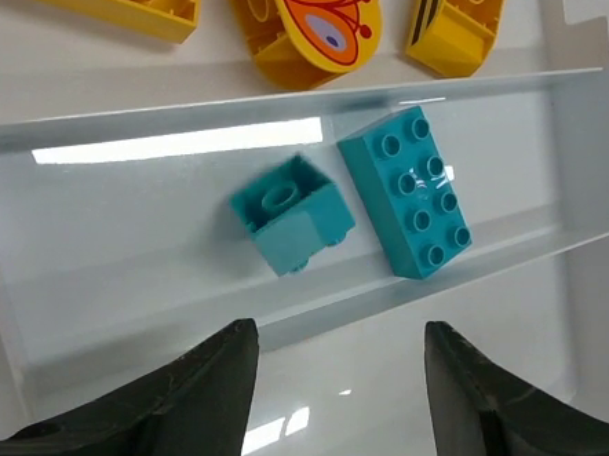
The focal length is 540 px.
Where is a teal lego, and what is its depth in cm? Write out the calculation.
Location: (396, 163)
Edges: (378, 123), (440, 266)
Apparent size = √((440 - 378)² + (266 - 123)²) = 156 px
True size ≈ 6.2 cm
Depth = focal length × true size / apparent size = 540 × 6.2 / 156 = 21.5 cm
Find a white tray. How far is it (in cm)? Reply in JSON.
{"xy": [113, 248], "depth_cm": 17.5}
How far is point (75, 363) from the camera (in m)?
0.17
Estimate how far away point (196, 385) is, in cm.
9.8
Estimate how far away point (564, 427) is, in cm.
7.5
